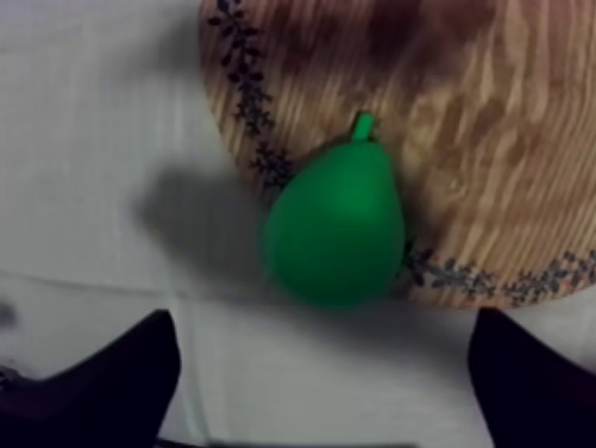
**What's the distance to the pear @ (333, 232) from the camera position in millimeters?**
188

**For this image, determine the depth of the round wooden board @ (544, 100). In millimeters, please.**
224

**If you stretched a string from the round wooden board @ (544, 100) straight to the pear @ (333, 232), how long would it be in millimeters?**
136

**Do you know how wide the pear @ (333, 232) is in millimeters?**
61

